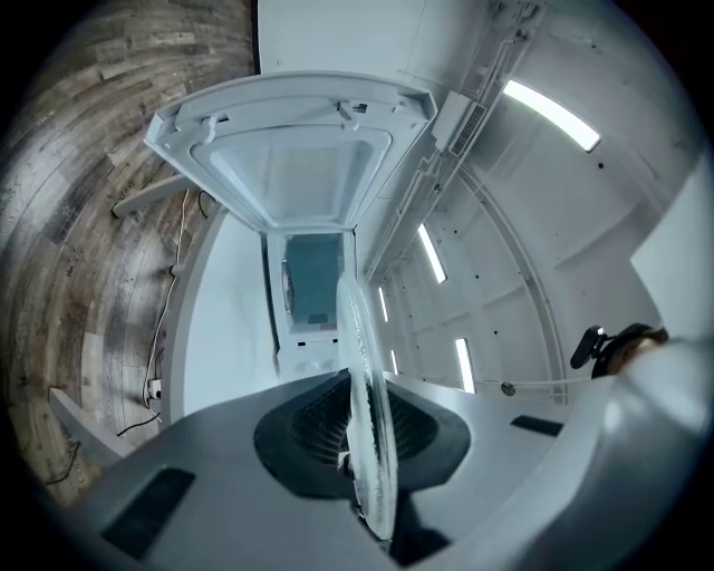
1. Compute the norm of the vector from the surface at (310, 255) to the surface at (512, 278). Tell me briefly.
275 centimeters or so.
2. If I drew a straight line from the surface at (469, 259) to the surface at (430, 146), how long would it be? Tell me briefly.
About 224 centimeters, straight-line.
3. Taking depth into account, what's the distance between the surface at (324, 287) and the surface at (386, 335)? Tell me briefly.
Just about 507 centimeters.
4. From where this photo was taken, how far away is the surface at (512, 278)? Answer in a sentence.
That's 194 centimeters.
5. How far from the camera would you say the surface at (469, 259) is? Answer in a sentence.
The depth is 278 centimeters.
